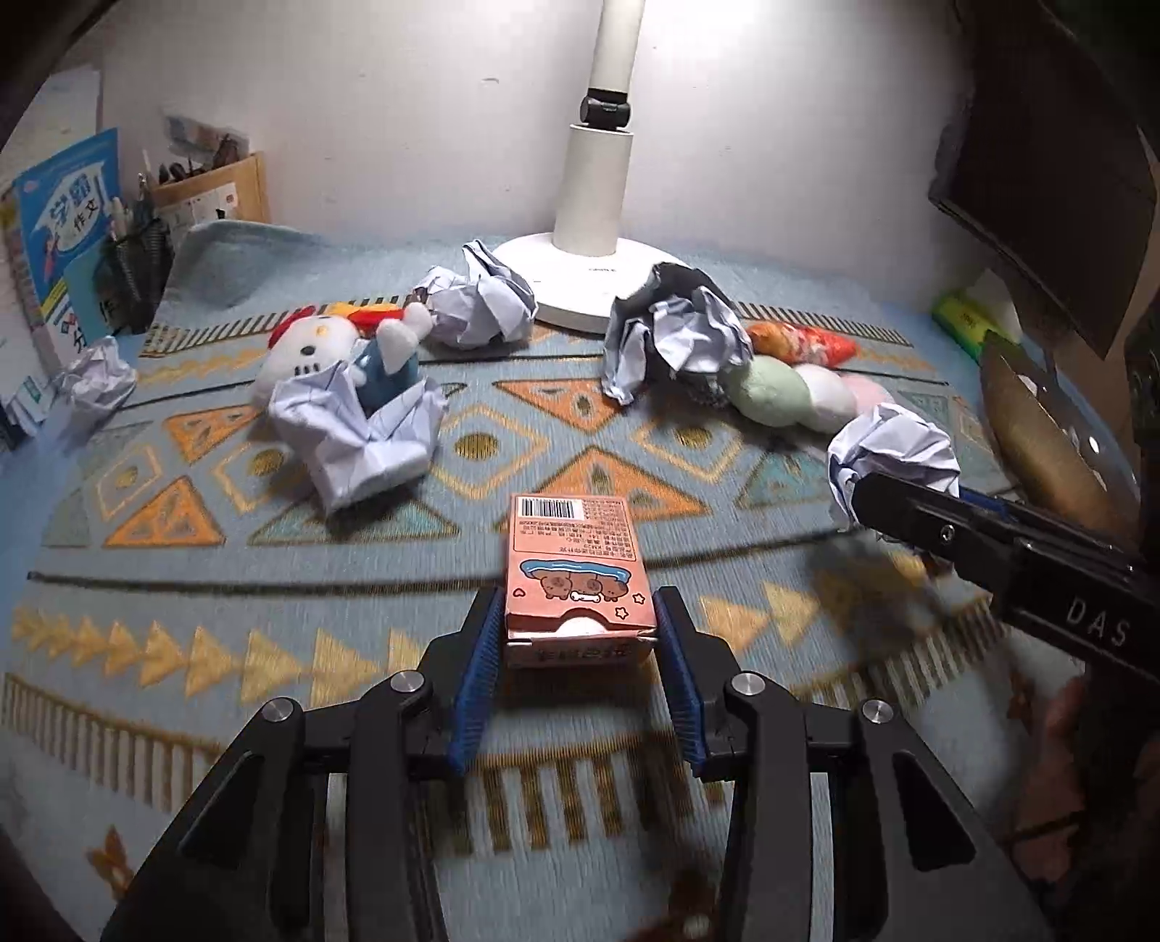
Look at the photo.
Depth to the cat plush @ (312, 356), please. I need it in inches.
6.3

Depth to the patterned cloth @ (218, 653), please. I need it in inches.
4.3

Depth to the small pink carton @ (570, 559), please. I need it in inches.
4.9

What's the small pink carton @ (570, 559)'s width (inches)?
1.6

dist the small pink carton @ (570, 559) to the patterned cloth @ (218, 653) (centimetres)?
12.7

